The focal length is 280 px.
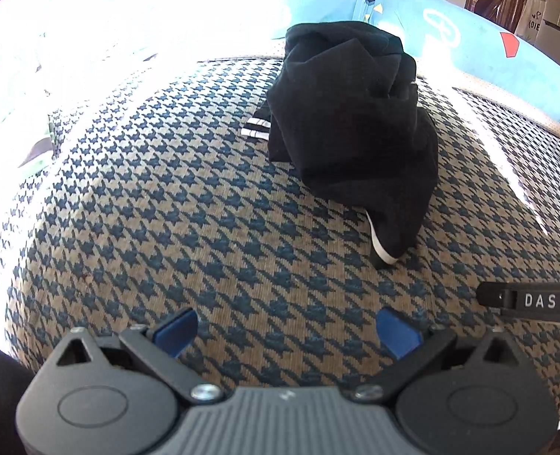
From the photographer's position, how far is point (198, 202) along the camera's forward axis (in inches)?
8.91

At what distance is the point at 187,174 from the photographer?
247mm

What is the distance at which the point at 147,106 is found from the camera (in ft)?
1.059

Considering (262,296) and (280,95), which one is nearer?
(262,296)

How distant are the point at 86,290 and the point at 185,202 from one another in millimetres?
112

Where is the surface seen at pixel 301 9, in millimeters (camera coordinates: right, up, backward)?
(33, 371, -358)

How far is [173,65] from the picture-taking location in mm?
399

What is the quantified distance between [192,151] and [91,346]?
23.1 cm

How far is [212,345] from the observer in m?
0.156

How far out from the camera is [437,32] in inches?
13.51

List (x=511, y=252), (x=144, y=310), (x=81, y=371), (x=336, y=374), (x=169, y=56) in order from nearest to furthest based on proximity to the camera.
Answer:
1. (x=81, y=371)
2. (x=336, y=374)
3. (x=144, y=310)
4. (x=511, y=252)
5. (x=169, y=56)

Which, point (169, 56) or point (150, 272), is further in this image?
point (169, 56)

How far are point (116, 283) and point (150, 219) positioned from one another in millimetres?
63

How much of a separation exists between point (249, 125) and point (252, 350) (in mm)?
223

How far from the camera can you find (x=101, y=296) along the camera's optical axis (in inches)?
6.76

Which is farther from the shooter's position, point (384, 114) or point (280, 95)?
point (280, 95)

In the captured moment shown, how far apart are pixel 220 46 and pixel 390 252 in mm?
436

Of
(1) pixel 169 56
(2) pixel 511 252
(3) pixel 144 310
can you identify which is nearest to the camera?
(3) pixel 144 310

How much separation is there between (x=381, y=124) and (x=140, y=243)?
20.1 cm

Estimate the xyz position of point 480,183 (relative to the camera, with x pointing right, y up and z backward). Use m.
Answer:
(0.227, 0.054, -0.251)

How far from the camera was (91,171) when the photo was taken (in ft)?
0.830

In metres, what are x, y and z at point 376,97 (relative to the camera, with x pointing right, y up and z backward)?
(0.068, 0.094, -0.174)

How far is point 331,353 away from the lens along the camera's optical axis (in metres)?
0.154
